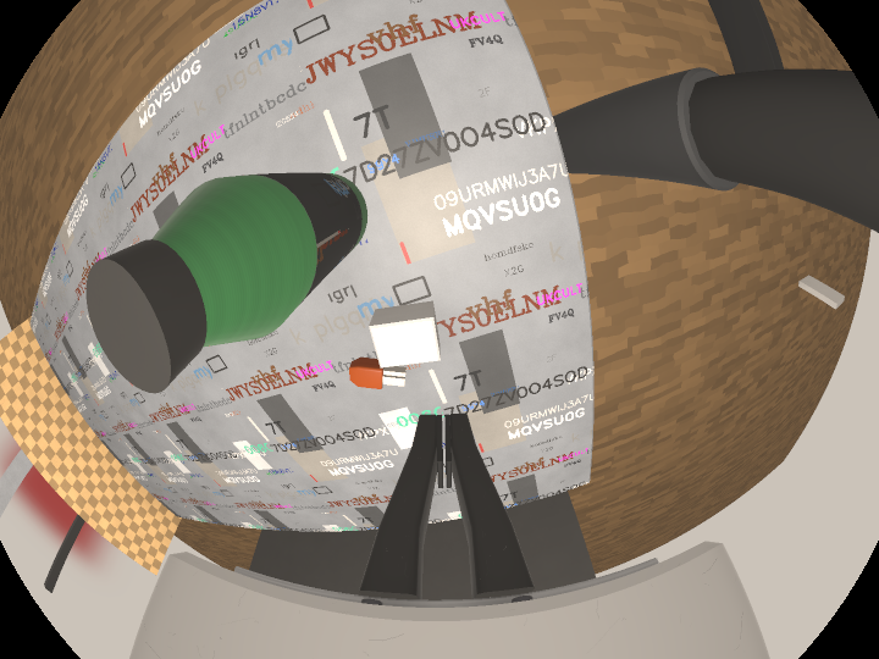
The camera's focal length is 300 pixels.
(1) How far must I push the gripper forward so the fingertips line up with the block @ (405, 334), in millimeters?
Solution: 52mm
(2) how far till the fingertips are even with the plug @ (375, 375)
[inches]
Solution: 2.5in
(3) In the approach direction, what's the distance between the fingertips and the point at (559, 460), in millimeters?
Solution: 85mm
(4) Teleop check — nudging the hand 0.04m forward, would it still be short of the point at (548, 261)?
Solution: yes
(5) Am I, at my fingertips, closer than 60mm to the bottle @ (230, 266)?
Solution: no
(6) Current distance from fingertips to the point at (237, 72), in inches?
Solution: 9.3in
